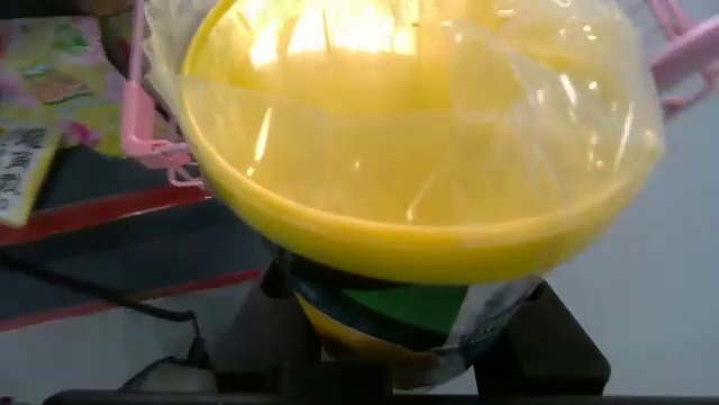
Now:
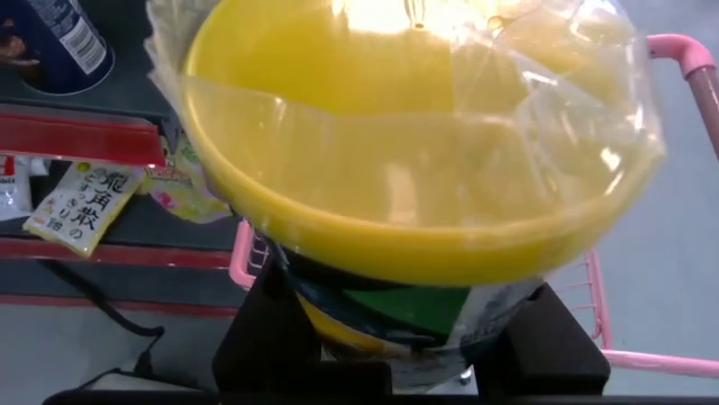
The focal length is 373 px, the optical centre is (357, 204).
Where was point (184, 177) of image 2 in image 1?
[79, 84]
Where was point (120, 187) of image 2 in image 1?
[40, 141]
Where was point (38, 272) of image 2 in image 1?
[42, 289]
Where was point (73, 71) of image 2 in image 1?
out of view
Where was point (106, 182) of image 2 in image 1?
[22, 142]
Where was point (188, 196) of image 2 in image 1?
[102, 116]
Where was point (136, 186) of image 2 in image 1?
[58, 136]
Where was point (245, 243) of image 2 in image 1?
[134, 106]
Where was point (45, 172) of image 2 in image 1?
out of view
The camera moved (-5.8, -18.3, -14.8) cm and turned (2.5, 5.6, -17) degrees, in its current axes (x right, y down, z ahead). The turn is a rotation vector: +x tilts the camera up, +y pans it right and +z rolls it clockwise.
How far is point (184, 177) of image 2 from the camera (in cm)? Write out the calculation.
In image 1: (79, 84)
Lens distortion: small
Without the rotation = (79, 84) rotated by (-2.5, -5.6, 17) degrees = (74, 8)
Disparity in y = 8 - 177 = -169 px
Pixels from centre = 8 - 204 = -196 px
Depth = (focal length * move down - pixels from centre * move ahead) / disparity = (373 * (-18.3) - (-196) * (-14.8)) / (-169) = (-6825.9 - 2900.8) / (-169) = -9726.7 / (-169) = 57.6 cm
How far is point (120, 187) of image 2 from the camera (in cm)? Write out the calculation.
In image 1: (40, 141)
Lens distortion: small
Without the rotation = (40, 141) rotated by (-2.5, -5.6, 17) degrees = (10, 50)
Disparity in y = 50 - 187 = -137 px
Pixels from centre = 50 - 204 = -154 px
Depth = (focal length * move down - pixels from centre * move ahead) / disparity = (373 * (-18.3) - (-154) * (-14.8)) / (-137) = (-6825.9 - 2279.2) / (-137) = -9105.1 / (-137) = 66.5 cm
